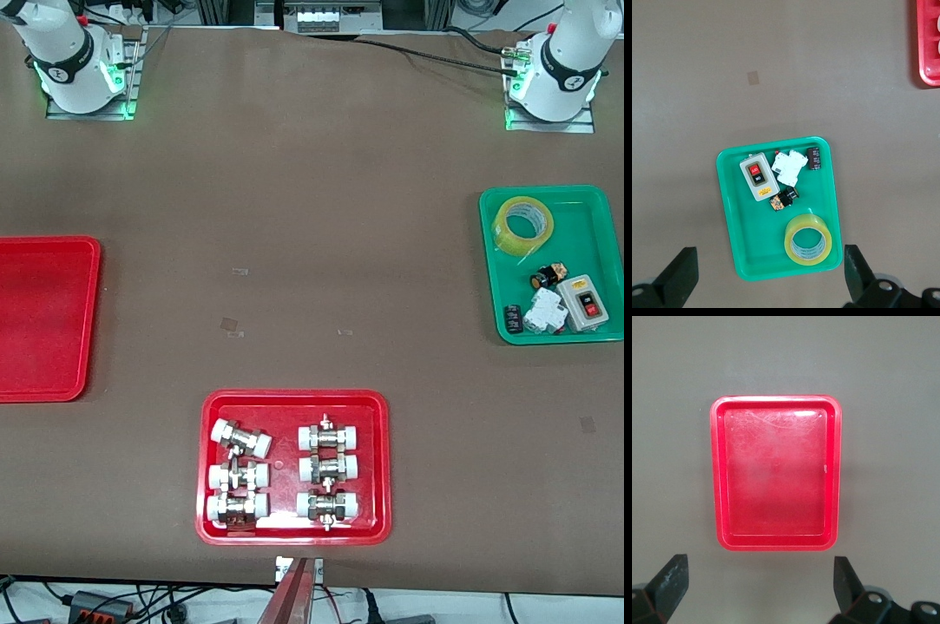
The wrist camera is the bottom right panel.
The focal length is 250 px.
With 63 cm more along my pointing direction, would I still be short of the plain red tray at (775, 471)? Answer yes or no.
No
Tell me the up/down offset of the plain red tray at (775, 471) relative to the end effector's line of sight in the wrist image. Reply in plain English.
About 1.5 cm up.
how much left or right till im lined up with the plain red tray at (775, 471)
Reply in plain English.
Best guess: 0.4 cm right.
